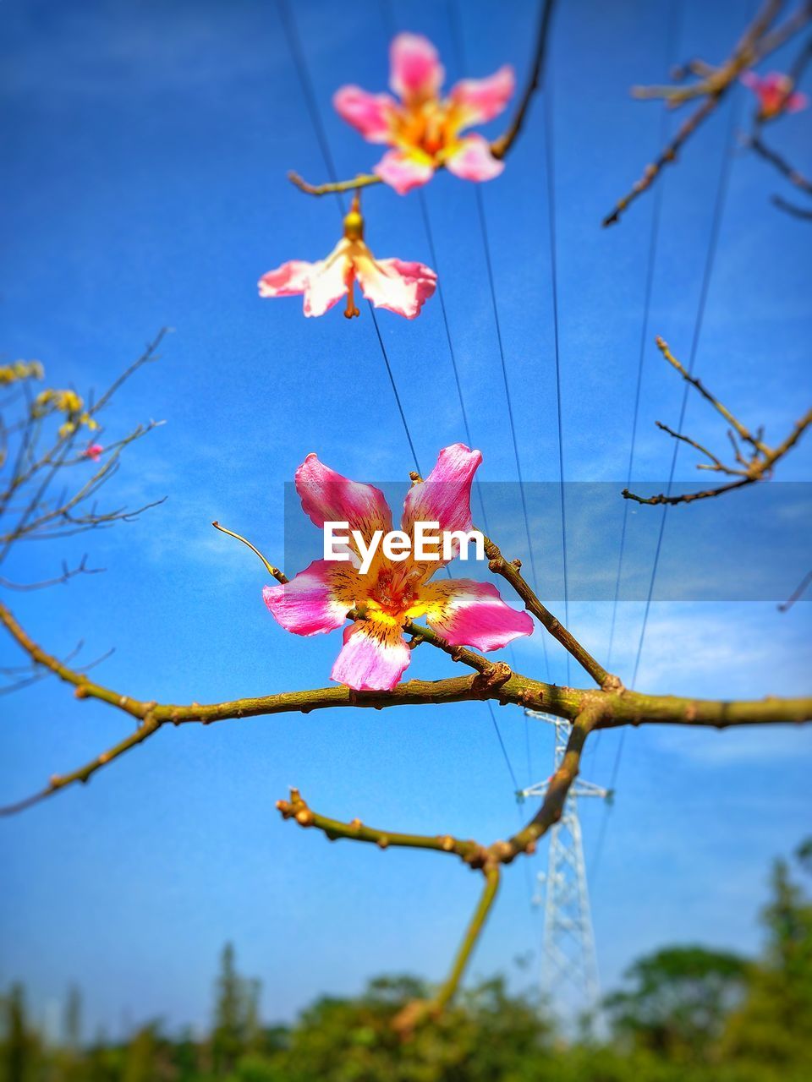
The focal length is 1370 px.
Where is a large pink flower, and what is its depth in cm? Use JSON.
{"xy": [391, 578], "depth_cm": 70.6}
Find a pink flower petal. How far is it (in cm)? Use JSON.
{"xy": [444, 493], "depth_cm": 67.4}
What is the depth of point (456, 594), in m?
0.692
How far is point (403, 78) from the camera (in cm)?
50.7
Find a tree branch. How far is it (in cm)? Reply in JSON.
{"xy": [548, 617], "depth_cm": 71.7}
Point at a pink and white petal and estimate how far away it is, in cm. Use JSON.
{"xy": [474, 614], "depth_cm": 68.2}
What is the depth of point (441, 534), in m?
0.691
